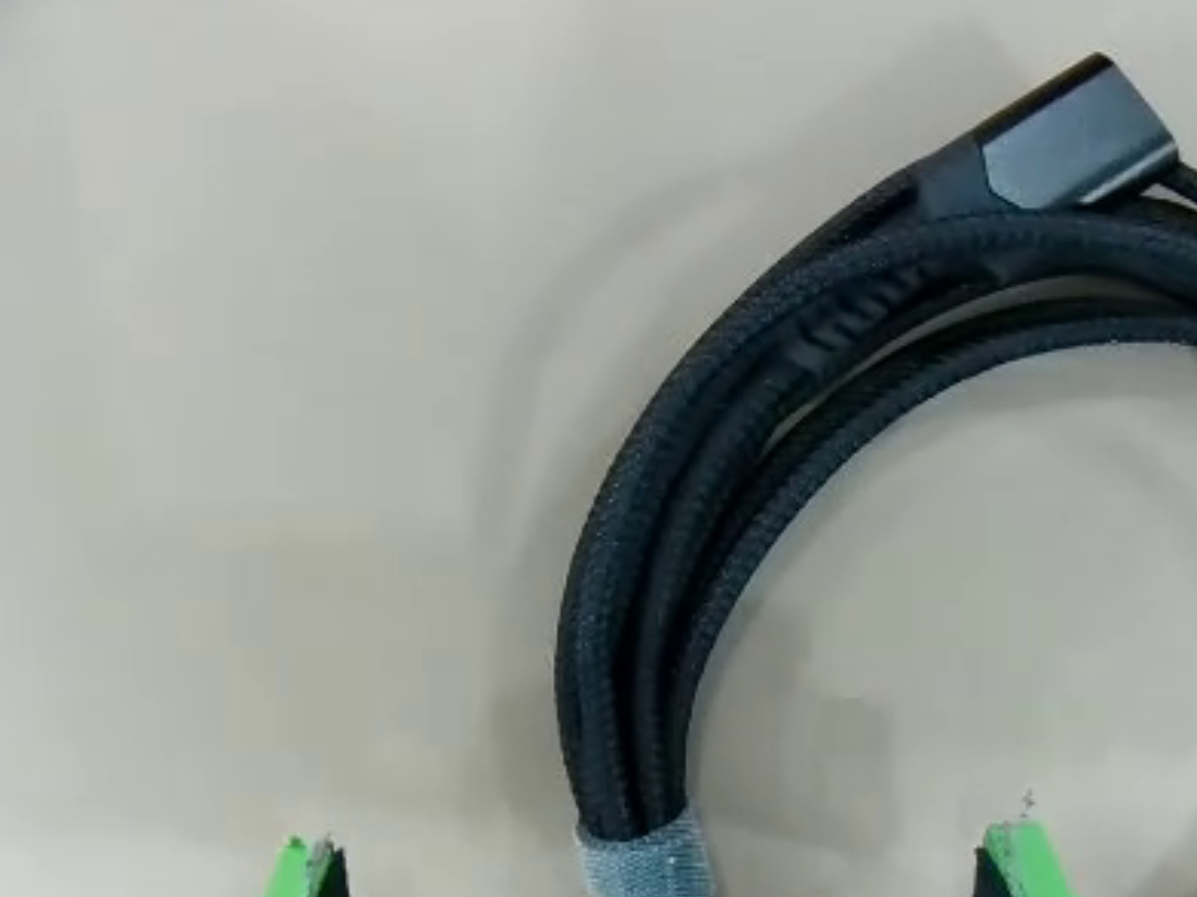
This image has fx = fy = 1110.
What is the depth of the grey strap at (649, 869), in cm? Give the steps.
Real size ≈ 1.7 cm
Edge pixels: (584, 882), (708, 858)
Apparent size = √((708 - 584)² + (882 - 858)²) = 126 px
Depth = focal length · real size / apparent size = 1110 · 1.7 / 126 = 15.0 cm
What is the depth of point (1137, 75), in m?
0.136
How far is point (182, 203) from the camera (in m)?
0.140
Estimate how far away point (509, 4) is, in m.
0.134
